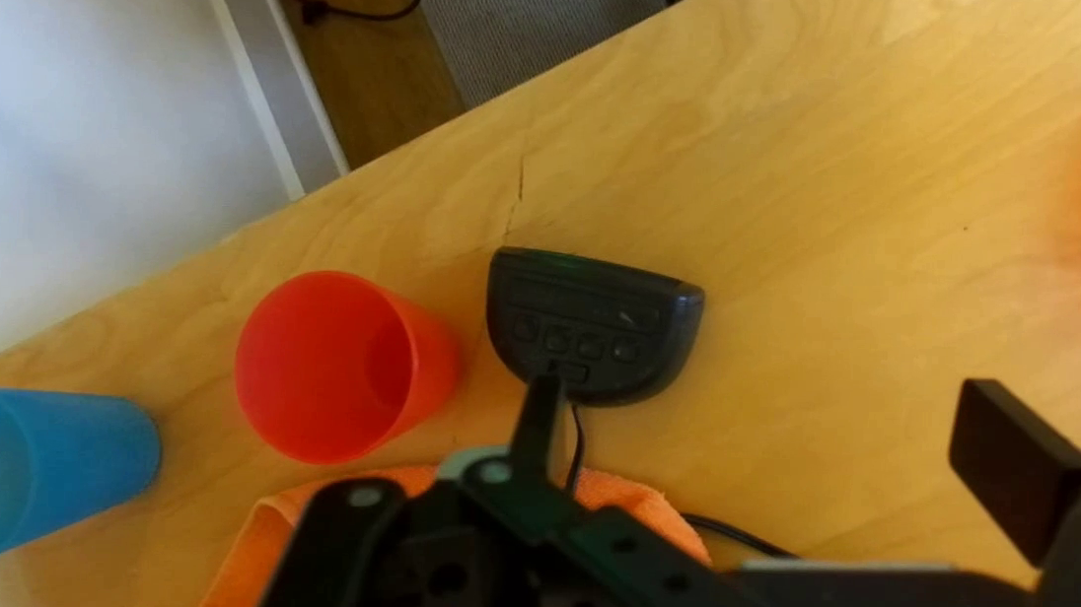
**Can I get the width of the black box?
[A] 3.2 centimeters [B] 6.2 centimeters**
B

**the depth at the blue cup?
[A] 17.0 centimeters [B] 32.2 centimeters [C] 8.9 centimeters**
B

